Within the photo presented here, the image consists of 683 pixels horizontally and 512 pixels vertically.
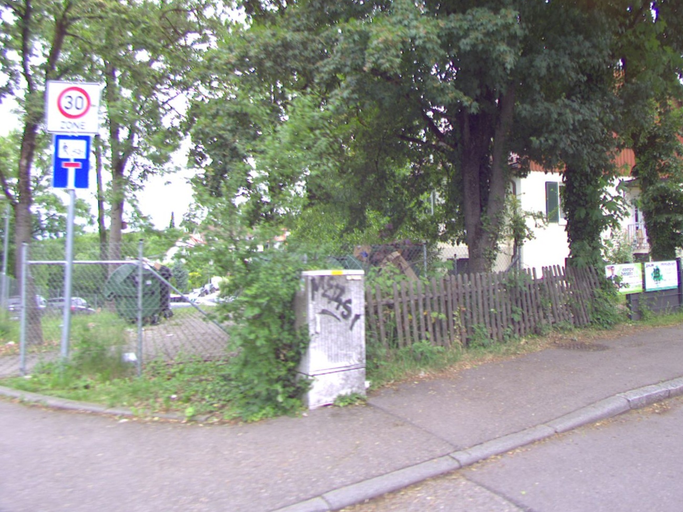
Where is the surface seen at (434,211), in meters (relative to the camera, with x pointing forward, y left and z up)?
(11.04, -1.98, 0.91)

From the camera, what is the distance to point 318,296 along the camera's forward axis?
4542 mm

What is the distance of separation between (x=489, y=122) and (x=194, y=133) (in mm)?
4526

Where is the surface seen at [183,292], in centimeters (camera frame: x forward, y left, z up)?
(623, 186, -41)

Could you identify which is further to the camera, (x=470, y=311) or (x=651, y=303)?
(x=651, y=303)

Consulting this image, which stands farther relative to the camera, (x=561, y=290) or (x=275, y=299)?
(x=561, y=290)

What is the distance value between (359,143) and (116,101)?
6154 millimetres

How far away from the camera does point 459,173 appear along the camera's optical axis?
8231 millimetres

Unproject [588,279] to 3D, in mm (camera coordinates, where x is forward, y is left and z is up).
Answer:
(8090, -3875, -362)

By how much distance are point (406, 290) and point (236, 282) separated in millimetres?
2070

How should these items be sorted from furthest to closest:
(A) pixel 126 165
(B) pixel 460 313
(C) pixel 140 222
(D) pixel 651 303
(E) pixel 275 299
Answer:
(A) pixel 126 165 > (D) pixel 651 303 > (B) pixel 460 313 > (C) pixel 140 222 > (E) pixel 275 299

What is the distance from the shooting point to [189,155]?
4.63 metres

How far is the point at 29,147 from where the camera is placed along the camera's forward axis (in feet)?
82.6

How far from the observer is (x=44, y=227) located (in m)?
61.5

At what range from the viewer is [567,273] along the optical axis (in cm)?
780

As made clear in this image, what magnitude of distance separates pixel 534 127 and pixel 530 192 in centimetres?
1205

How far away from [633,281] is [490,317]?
339 centimetres

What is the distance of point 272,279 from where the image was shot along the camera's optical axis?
4.25 meters

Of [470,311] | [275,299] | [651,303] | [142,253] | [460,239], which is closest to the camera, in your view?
[275,299]

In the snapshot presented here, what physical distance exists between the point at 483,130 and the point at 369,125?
8.11 ft

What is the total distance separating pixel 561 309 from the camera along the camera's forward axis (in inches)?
299

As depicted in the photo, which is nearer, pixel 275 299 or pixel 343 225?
pixel 275 299

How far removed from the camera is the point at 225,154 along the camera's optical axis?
7.67 metres
